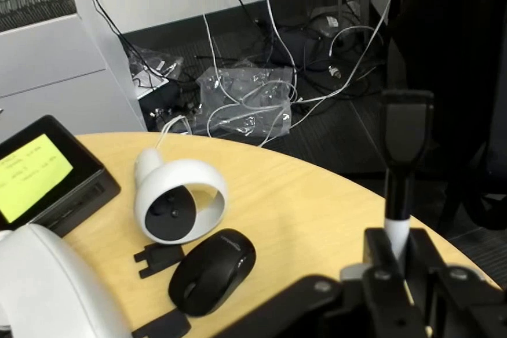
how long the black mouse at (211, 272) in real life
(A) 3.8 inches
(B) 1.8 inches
A

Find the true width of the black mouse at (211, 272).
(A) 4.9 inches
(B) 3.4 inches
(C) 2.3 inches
C

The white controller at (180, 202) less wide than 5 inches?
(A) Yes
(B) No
A

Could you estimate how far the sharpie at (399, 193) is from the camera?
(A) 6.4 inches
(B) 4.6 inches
A

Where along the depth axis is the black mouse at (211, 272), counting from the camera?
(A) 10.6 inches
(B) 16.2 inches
B

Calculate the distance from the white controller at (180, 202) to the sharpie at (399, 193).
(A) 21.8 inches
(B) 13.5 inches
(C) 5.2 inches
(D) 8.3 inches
B

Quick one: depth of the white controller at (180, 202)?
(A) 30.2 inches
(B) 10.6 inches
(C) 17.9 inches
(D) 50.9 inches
C

